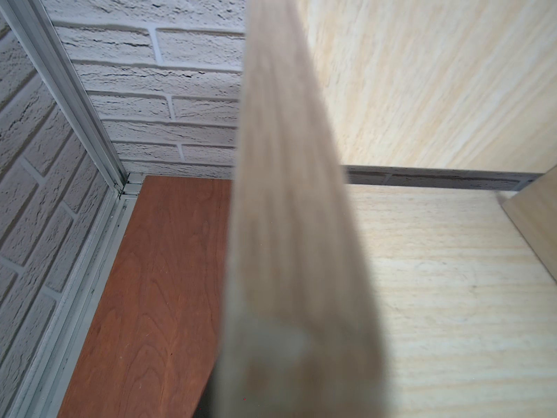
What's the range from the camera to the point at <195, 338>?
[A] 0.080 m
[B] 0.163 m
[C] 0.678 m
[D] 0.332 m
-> [D]
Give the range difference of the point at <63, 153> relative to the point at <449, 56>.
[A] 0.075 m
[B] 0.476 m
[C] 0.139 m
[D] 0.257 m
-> [D]
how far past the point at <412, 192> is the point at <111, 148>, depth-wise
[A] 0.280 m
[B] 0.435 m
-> [A]
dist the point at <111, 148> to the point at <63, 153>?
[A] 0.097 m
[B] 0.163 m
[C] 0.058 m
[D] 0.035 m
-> [A]
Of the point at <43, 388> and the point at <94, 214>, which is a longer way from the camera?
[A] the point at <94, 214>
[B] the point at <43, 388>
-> [A]
